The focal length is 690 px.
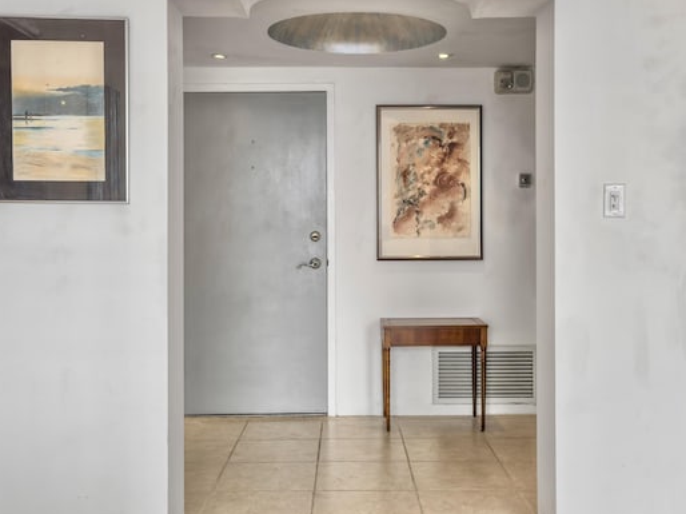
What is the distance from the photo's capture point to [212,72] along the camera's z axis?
4.34m

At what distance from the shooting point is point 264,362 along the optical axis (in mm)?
4438

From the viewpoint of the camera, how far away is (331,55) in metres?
4.04

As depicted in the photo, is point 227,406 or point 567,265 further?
point 227,406

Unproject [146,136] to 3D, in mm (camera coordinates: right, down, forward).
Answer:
(-703, -430, 2485)

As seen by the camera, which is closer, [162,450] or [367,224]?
[162,450]

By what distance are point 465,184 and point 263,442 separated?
6.48ft

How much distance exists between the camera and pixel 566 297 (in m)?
2.52

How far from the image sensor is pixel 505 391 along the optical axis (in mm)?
4435

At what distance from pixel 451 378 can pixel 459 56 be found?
198 cm

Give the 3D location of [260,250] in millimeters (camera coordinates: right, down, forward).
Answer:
(-522, -43, 4428)

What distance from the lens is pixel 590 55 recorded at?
2.47 metres

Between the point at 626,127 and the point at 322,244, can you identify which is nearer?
the point at 626,127

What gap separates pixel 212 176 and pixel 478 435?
7.40 ft

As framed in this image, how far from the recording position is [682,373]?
2517 millimetres

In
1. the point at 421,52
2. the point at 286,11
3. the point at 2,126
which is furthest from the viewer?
the point at 421,52

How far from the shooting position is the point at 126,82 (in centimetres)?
246

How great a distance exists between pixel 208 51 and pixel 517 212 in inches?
83.7

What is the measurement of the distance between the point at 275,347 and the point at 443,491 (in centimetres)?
166

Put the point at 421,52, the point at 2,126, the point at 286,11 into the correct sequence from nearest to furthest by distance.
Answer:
1. the point at 2,126
2. the point at 286,11
3. the point at 421,52

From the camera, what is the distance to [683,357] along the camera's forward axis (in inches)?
99.1

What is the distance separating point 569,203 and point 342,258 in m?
2.07

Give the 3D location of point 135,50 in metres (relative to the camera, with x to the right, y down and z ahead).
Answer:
(-0.74, -0.73, 2.46)
